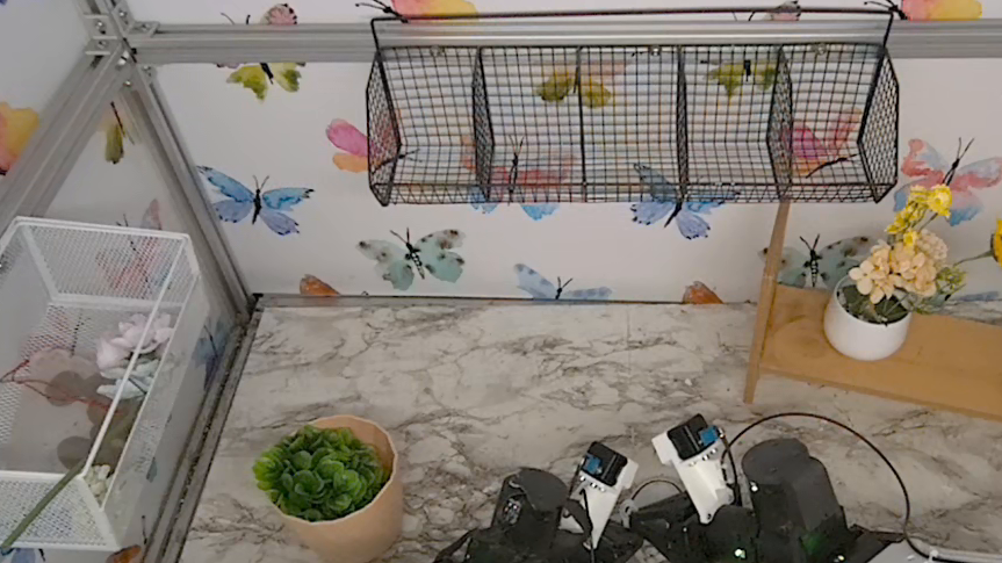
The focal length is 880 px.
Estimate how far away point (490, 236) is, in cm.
118.1
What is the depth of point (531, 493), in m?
0.725
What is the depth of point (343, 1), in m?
0.943
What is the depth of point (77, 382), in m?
0.749
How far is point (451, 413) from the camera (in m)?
1.115
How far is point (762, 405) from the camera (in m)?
1.119
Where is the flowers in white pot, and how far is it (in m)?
(912, 271), 0.924 m
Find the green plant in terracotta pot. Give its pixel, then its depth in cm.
(337, 478), 90.5 cm
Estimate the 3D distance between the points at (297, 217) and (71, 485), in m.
0.635
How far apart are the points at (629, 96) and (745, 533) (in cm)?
51.6
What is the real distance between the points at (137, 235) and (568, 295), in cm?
60.5
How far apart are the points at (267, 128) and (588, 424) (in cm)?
52.8
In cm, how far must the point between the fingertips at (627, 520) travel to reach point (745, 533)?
14.6
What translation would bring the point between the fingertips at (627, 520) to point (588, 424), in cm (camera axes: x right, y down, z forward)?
-4.6, -8.6, 22.4
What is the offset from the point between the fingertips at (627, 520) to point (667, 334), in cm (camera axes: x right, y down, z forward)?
5.9, -20.4, 32.5
